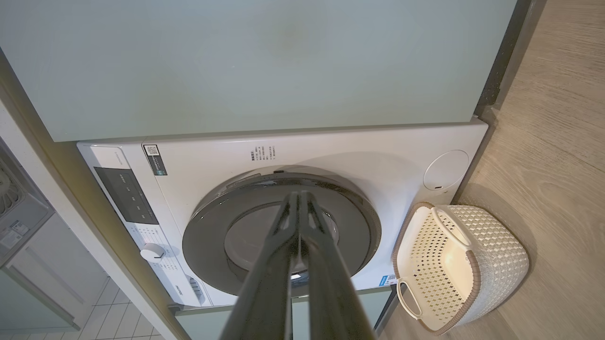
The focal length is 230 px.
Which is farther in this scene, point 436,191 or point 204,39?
point 436,191

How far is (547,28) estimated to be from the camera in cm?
36.2

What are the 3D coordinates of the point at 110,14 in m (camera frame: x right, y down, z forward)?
(-0.243, -0.199, 0.280)

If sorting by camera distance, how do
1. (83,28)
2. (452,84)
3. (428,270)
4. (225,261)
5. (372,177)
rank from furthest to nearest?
1. (428,270)
2. (225,261)
3. (372,177)
4. (452,84)
5. (83,28)

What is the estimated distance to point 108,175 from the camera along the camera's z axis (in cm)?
41.3

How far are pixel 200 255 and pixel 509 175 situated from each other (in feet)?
2.228

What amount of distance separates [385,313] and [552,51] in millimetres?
998

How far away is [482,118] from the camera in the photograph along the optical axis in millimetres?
502

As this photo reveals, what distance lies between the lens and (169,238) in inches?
20.29

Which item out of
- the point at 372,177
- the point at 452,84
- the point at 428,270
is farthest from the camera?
the point at 428,270

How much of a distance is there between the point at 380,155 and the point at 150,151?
0.423 m

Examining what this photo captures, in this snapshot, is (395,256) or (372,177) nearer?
(372,177)

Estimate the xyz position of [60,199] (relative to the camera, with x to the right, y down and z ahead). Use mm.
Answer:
(-489, 61, 448)

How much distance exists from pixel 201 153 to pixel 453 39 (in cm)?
45.8

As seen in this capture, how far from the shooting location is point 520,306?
429 mm

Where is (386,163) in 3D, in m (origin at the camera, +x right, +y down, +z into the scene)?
(0.178, -0.012, 0.475)

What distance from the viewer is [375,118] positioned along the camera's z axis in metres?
0.415

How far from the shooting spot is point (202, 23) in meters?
0.302

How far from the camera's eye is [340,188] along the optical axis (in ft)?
1.457

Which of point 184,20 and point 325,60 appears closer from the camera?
point 184,20

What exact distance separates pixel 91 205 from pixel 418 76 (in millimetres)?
703

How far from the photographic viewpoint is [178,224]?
492 millimetres

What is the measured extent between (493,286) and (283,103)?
48.3 centimetres
